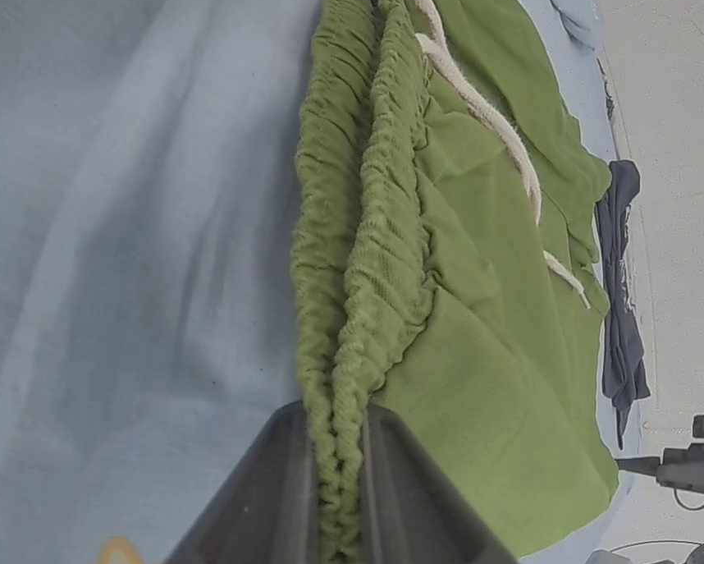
point-to-point distance the spot at x=623, y=409–the spot at x=676, y=34 (inches) ... 43
true distance the spot at x=313, y=229 to the spot at x=179, y=514 (inches) ... 3
farther from lens, the spot at x=179, y=514 or the spot at x=623, y=409 ... spot at x=623, y=409
the spot at x=313, y=229 camera range (inches) ... 4
the spot at x=418, y=273 depth value (inches) ... 5
farther from camera (the spot at x=461, y=64 vs the spot at x=643, y=58) ... spot at x=643, y=58
the spot at x=676, y=34 depth value (inches) ... 36
